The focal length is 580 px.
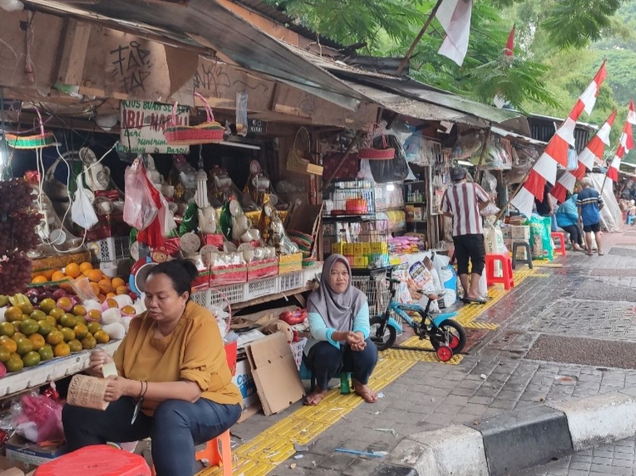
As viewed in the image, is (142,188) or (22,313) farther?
(142,188)

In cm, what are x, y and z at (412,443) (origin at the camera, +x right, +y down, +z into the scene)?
(67, 147, 414)

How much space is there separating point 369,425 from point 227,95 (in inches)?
110

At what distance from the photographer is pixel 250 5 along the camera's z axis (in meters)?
8.35

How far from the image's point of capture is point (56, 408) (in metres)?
3.81

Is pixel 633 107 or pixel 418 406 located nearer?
pixel 418 406

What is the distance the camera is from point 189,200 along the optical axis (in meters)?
5.75

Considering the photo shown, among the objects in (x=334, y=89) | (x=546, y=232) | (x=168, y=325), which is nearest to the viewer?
(x=168, y=325)

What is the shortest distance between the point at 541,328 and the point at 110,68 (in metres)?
6.24

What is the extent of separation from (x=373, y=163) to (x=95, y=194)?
4178mm

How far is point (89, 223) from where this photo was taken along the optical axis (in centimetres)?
508

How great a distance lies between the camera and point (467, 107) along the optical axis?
710 cm

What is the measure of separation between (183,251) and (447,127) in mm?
4745

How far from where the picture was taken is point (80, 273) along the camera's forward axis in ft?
17.4

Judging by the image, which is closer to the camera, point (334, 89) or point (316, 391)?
point (334, 89)

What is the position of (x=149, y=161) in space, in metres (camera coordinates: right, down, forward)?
(-1.57, -0.71, 5.40)

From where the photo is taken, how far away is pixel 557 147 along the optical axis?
9.22 m

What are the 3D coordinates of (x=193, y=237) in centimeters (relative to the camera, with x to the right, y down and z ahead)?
(-117, 0, 545)

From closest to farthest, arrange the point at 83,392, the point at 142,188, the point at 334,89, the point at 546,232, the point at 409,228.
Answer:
the point at 83,392
the point at 334,89
the point at 142,188
the point at 409,228
the point at 546,232

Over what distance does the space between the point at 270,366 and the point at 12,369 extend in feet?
6.81

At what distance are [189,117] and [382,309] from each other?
352cm

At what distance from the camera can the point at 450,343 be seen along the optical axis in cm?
647

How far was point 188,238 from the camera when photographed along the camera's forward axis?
542 cm
